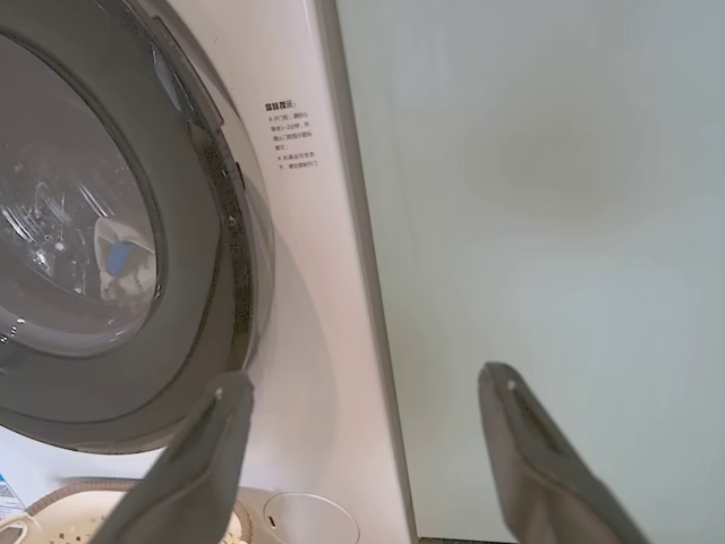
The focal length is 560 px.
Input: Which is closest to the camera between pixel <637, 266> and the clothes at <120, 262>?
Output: Pixel <637, 266> is nearer the lens.
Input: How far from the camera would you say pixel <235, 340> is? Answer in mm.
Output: The camera is 443 mm from pixel <235, 340>.
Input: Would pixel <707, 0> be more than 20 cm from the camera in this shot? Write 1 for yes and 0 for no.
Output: 1
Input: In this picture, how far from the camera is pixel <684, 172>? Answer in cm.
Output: 35.6 cm from the camera.
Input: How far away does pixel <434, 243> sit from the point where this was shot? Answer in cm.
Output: Somewhere near 41.2 cm.
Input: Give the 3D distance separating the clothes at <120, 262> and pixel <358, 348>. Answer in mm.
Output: Best guess: 226 mm.
